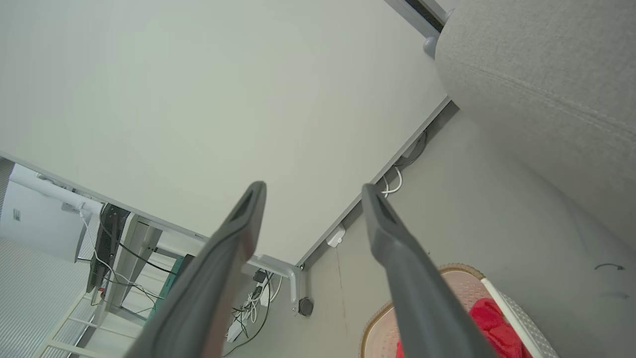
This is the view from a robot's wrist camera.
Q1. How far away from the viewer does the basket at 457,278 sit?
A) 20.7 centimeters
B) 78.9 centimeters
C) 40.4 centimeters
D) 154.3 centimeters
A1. C)

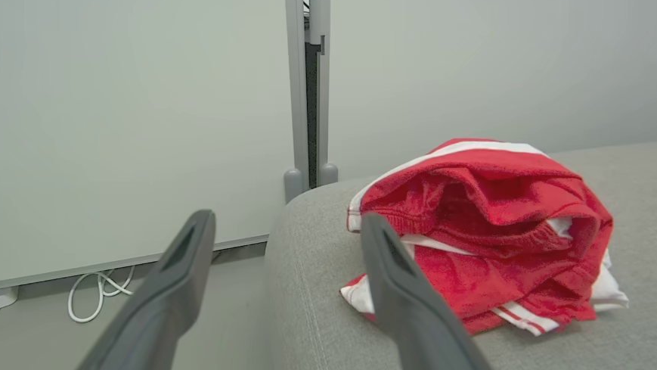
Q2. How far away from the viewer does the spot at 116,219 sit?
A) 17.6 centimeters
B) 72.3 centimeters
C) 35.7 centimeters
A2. B)

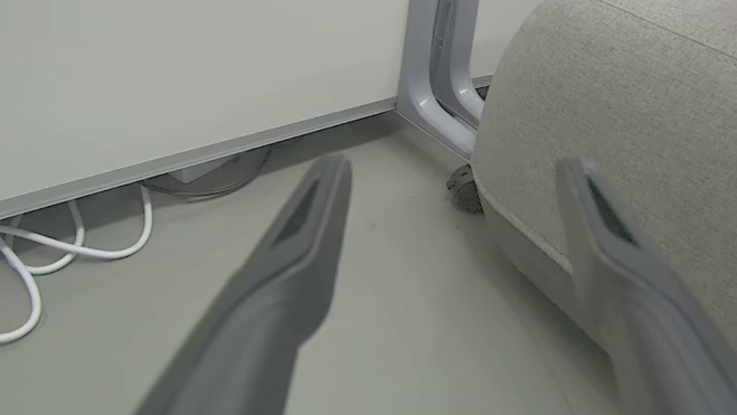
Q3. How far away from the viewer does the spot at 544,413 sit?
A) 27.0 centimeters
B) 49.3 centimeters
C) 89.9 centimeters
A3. B)

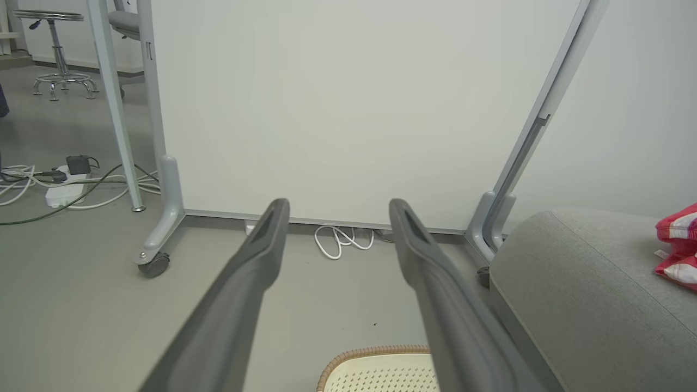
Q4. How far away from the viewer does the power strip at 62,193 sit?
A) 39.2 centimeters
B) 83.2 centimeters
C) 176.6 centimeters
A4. B)

